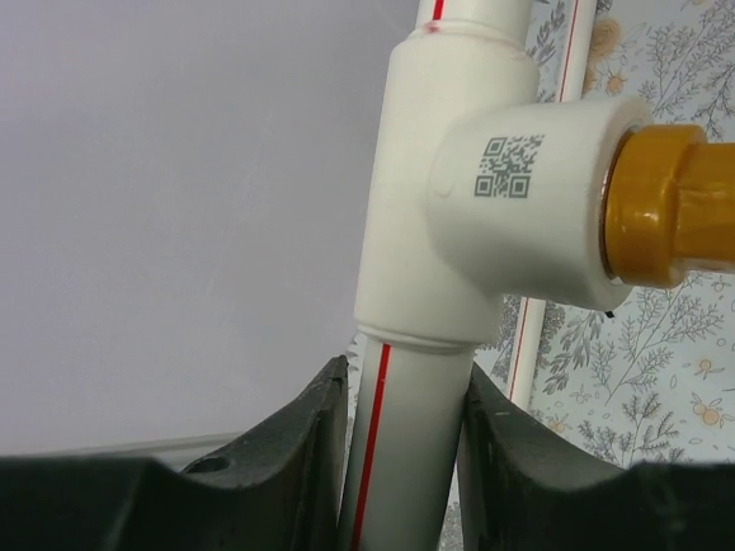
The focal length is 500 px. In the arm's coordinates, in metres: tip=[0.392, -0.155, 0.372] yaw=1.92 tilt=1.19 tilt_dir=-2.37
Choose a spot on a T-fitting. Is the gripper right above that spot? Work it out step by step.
T-fitting: at (434, 191)
Spot straight below the gripper: (724, 375)
Gap right in the image ≈ 0.044 m, ignoring height (the point only appears left of the landing spot because of the viewpoint)
Gap up in the image ≈ 0.035 m
Image right, in the arm's axes = (cos(yaw), sin(yaw)) = (cos(1.92), sin(1.92)) = (-0.342, 0.940)
Image up, in the arm's axes = (-sin(yaw), cos(yaw)) = (-0.940, -0.342)
Move = gap right * image right + gap up * image up = 0.044 * (-0.342, 0.940) + 0.035 * (-0.940, -0.342) = (-0.048, 0.029) m
Goal = tip + move = (0.392, -0.155) + (-0.048, 0.029) = (0.344, -0.126) m
Length of the move = sqrt((-0.048)^2 + 0.029^2) = 0.056 m
Lined up (within 0.02 m)? 0.056 >= 0.02, so no
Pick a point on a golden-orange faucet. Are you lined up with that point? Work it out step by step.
Golden-orange faucet: at (722, 210)
Spot straight below the gripper: (724, 375)
Gap right in the image ≈ 0.091 m
Gap up in the image ≈ 0.022 m
Image right, in the arm's axes = (cos(yaw), sin(yaw)) = (cos(1.92), sin(1.92)) = (-0.342, 0.940)
Image up, in the arm's axes = (-sin(yaw), cos(yaw)) = (-0.940, -0.342)
Move = gap right * image right + gap up * image up = 0.091 * (-0.342, 0.940) + 0.022 * (-0.940, -0.342) = (-0.052, 0.078) m
Goal = tip + move = (0.392, -0.155) + (-0.052, 0.078) = (0.340, -0.077) m
Length of the move = sqrt((-0.052)^2 + 0.078^2) = 0.094 m
Lined up (within 0.02 m)? 0.094 >= 0.02, so no
